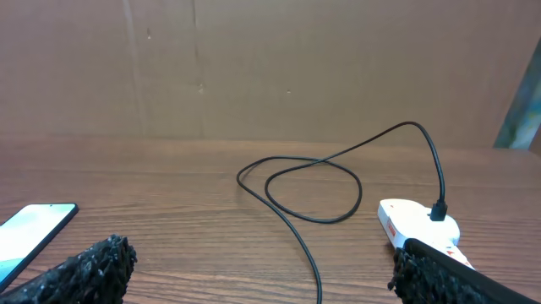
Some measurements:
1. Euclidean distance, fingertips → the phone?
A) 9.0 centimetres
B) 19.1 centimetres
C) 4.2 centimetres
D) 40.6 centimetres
D
